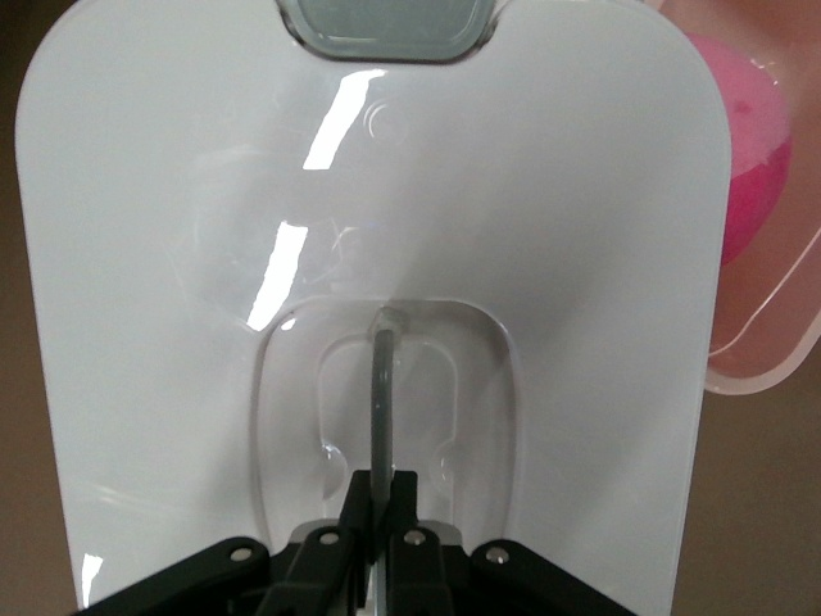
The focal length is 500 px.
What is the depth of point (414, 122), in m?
0.158
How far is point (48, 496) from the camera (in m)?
0.412
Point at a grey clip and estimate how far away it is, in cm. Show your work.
Location: (384, 27)
Endpoints: (289, 32), (488, 32)
Size in the image = 488 - 289 = 199 px
Physical size ≈ 6.0 cm
Distance = focal length · physical size / size in the image = 500 · 6.0 / 199 = 15.1 cm
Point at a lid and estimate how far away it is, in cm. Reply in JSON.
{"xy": [539, 231], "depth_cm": 17.0}
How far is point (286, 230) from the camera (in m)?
0.166
